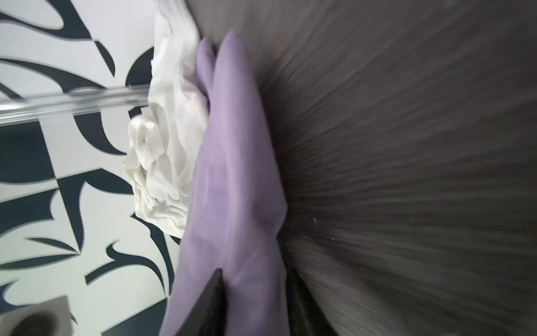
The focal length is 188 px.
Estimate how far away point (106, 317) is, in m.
0.413
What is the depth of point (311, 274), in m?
0.123
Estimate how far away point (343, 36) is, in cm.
6.3
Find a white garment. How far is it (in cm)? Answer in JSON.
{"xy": [162, 145], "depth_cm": 21.3}
